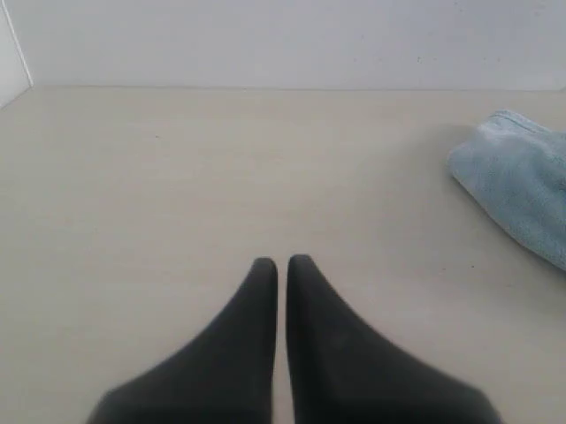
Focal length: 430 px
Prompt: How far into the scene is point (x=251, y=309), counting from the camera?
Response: Approx. 86 millimetres

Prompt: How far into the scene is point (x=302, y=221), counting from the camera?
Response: Approx. 413 millimetres

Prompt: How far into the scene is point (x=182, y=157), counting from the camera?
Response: Approx. 518 millimetres

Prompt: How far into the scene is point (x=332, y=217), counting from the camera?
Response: Approx. 415 millimetres

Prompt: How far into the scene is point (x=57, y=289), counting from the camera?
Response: Approx. 351 millimetres

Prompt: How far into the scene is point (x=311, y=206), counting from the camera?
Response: Approx. 432 millimetres

